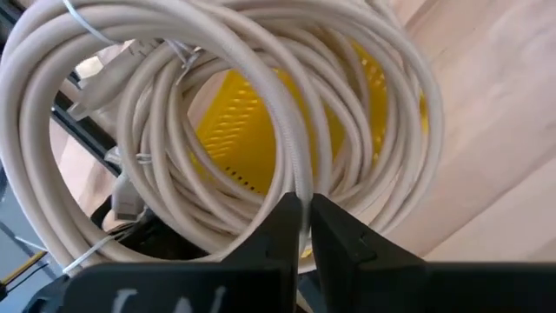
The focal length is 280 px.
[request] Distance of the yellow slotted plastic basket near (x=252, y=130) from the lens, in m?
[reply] 0.228m
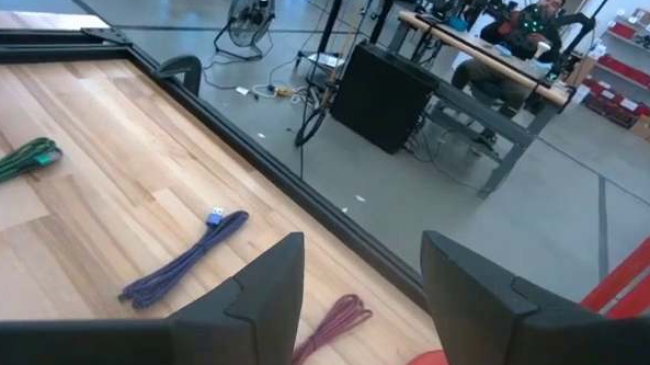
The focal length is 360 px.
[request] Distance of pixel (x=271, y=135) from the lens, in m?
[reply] 2.311m
